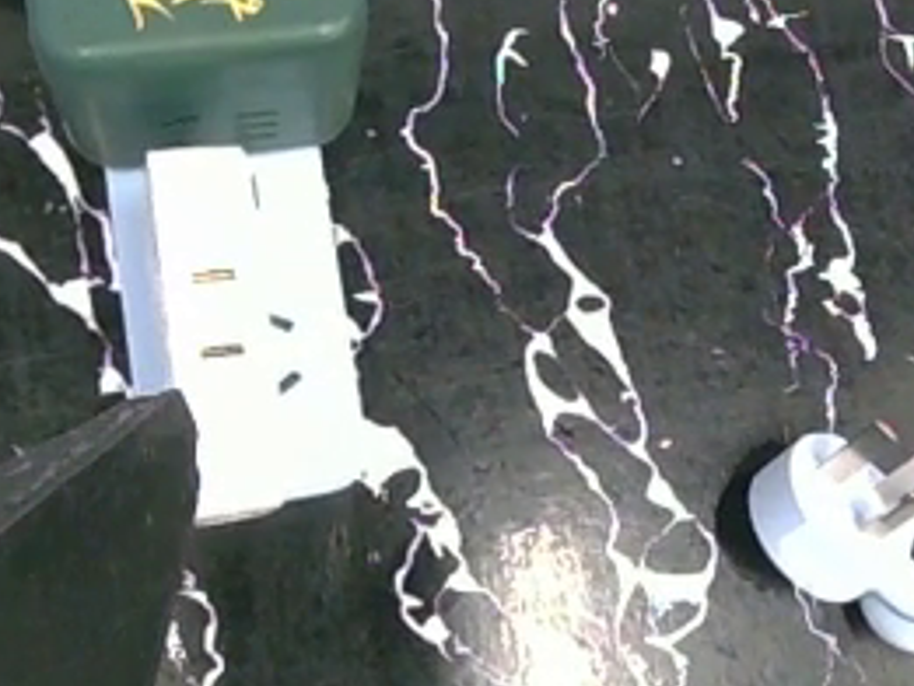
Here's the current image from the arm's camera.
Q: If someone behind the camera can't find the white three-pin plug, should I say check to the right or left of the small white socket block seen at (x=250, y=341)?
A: right
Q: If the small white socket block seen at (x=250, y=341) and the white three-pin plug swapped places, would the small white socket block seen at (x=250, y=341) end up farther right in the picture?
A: yes
